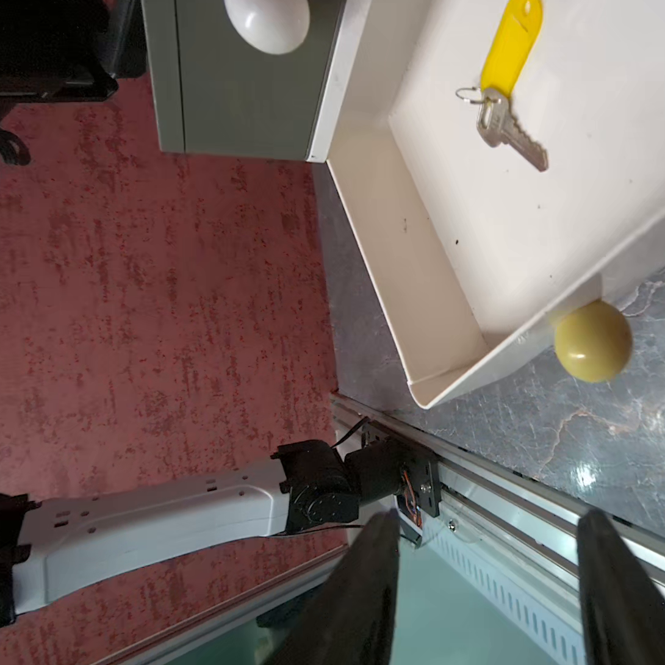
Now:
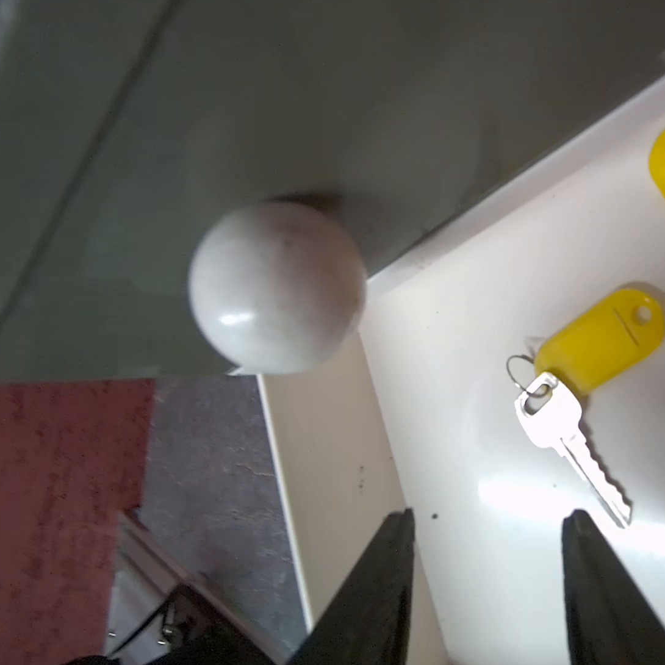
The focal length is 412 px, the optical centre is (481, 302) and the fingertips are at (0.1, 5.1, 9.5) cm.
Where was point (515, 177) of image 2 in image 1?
out of view
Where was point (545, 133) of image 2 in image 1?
out of view
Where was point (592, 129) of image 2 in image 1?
out of view
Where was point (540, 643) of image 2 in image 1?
[521, 281]
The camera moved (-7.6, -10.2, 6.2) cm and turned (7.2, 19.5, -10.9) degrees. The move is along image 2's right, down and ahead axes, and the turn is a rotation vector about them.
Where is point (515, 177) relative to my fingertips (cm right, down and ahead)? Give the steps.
Match in image 1: out of view, so can't triangulate
Estimated depth ≈ 8.7 cm
Right of the camera = (x - centre x) * depth / focal length = (515 - 481) * 8.7 / 412 = 0.7 cm
Down from the camera = (y - centre y) * depth / focal length = (177 - 302) * 8.7 / 412 = -2.6 cm
From the fingertips = (right, down, depth) - fingertips = (0.7, -2.6, 8.7) - (0.1, 5.1, 9.5) = (0.6, -7.7, -0.8) cm
Between the fingers? no
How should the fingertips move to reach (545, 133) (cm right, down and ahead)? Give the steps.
Match in image 1: out of view, so can't triangulate
Estimated depth ≈ 7.6 cm
Right of the camera ≈ 1.2 cm
Down from the camera ≈ -2.9 cm
From the fingertips = (right, down, depth) - fingertips = (1.2, -2.9, 7.6) - (0.1, 5.1, 9.5) = (1.1, -8.0, -1.9) cm
Between the fingers? no
